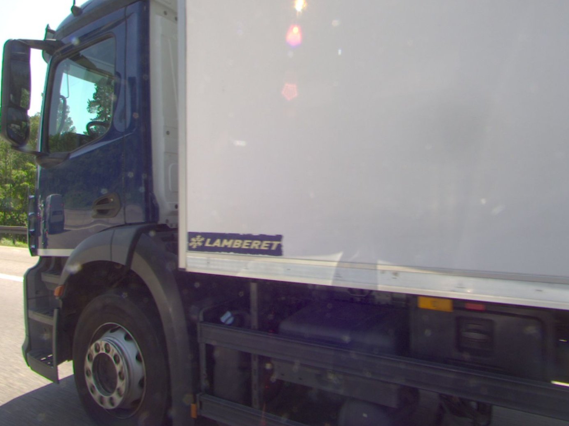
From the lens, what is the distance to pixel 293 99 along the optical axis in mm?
1793

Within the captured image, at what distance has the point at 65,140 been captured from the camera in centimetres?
296

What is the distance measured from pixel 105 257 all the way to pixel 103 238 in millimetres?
277

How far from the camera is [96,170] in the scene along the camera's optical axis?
2.64 metres

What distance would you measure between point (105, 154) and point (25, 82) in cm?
70

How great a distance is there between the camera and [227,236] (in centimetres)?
196

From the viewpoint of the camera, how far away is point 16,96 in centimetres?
260

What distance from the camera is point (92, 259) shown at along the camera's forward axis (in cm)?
253

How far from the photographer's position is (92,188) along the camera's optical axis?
2.72 m

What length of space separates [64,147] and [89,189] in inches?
18.0

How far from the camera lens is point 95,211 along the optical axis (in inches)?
108

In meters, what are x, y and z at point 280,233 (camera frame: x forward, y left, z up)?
(1.74, 0.02, -0.09)

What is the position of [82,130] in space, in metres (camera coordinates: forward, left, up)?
(2.93, 1.49, 0.58)

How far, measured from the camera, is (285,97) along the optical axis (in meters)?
1.69

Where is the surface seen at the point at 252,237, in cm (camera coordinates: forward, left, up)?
(184, 15, -11)
